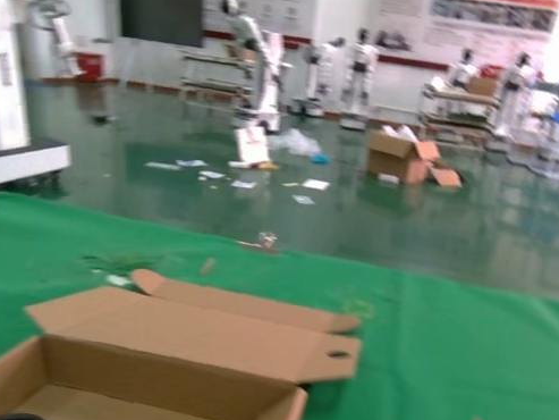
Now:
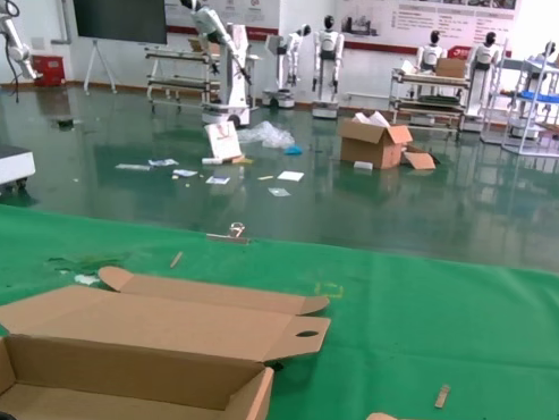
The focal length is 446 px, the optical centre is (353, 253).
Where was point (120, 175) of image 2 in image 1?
[149, 173]
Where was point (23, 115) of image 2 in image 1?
[61, 108]
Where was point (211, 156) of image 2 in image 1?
[238, 159]
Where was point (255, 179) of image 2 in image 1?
[280, 185]
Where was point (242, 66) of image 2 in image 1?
[274, 73]
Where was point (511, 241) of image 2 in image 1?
[534, 264]
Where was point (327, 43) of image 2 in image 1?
[359, 55]
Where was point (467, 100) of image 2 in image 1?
[496, 119]
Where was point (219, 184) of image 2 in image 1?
[244, 188]
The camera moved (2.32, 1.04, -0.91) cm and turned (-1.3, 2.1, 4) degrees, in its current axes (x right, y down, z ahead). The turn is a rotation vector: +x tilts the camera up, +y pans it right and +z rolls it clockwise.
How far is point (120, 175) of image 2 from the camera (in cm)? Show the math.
Same point in image 1: (149, 173)
Lens distortion: small
Without the rotation = (149, 173) rotated by (1.3, -2.1, -4) degrees = (122, 176)
Shift in x = 122 - 120 = 2 px, too small to triangulate
Depth by eye ~ 348.4 cm
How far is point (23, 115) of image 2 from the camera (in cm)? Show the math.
Same point in image 1: (61, 108)
Lens distortion: too large to triangulate
Depth by eye ~ 485.0 cm
